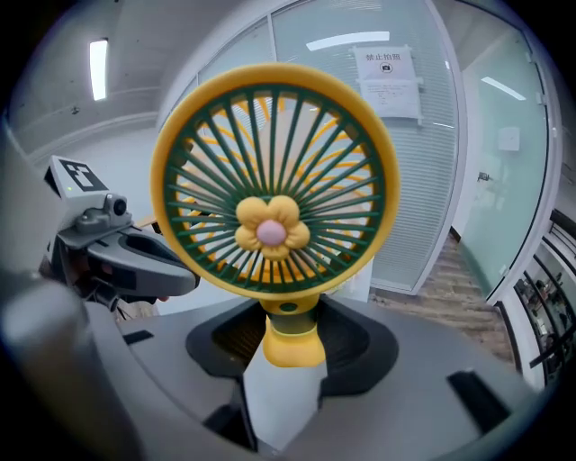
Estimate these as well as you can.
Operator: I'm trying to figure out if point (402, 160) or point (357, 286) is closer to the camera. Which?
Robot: point (357, 286)
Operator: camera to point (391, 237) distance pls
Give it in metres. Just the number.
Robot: 0.821
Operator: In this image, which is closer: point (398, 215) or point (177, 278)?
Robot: point (177, 278)
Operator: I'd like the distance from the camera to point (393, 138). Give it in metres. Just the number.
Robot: 0.553
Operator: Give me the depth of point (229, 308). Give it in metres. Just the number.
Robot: 0.076
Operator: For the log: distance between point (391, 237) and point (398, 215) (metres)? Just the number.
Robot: 0.167
